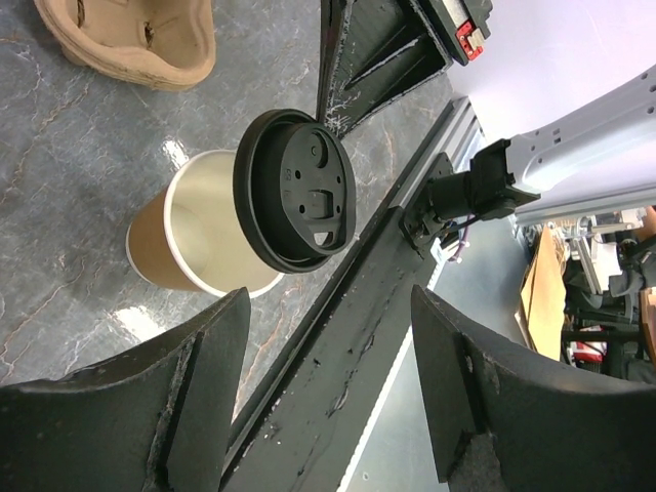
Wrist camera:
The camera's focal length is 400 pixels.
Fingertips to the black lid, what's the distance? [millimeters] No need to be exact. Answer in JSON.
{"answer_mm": 70}
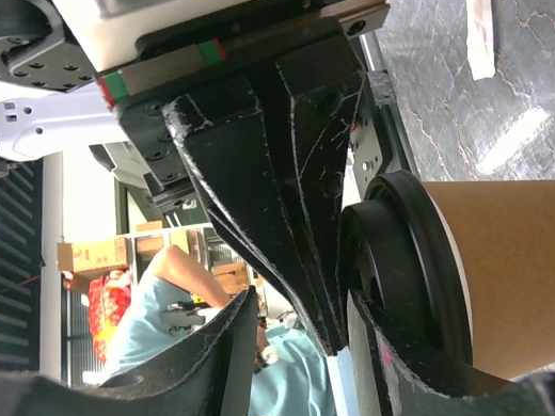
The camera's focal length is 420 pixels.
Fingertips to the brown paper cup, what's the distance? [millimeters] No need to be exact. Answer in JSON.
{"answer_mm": 81}
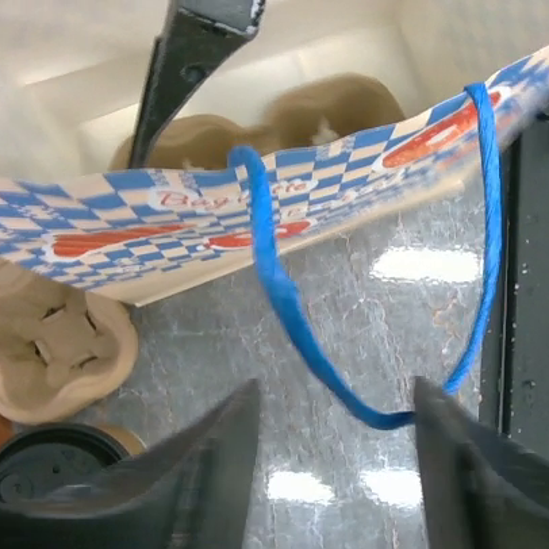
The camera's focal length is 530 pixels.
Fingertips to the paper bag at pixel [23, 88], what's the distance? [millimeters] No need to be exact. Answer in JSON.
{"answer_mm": 318}
